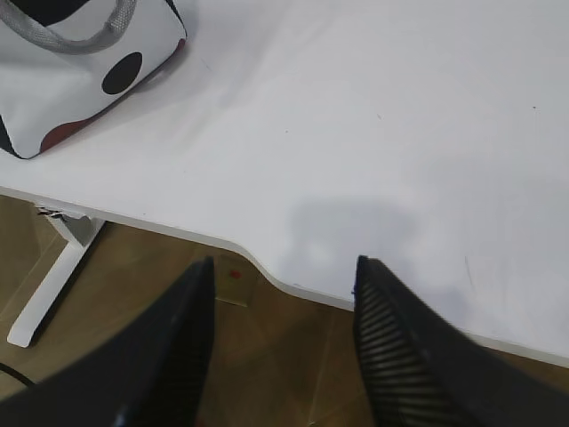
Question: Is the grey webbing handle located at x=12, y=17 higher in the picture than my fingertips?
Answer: yes

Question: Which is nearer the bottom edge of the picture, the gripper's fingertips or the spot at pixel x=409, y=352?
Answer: the spot at pixel x=409, y=352

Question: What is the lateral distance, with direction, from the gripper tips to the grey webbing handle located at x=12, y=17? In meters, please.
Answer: left 0.186m

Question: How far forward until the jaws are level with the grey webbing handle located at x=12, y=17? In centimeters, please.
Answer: about 24.2cm

